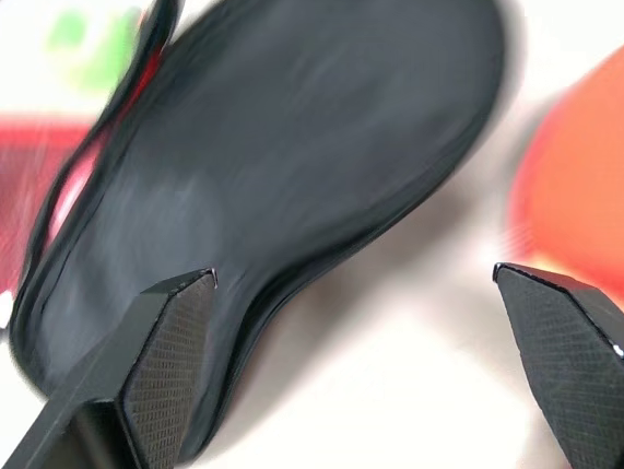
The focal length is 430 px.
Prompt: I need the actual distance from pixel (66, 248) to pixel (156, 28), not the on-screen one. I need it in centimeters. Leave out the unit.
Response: 13.2

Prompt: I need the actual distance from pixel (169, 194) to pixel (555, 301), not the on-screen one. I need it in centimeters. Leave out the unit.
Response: 17.0

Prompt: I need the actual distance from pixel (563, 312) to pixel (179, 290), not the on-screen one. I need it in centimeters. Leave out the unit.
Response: 7.1

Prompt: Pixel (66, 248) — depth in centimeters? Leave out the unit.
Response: 20.5

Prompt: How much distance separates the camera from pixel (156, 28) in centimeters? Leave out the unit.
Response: 24.3

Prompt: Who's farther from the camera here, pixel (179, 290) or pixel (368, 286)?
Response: pixel (368, 286)

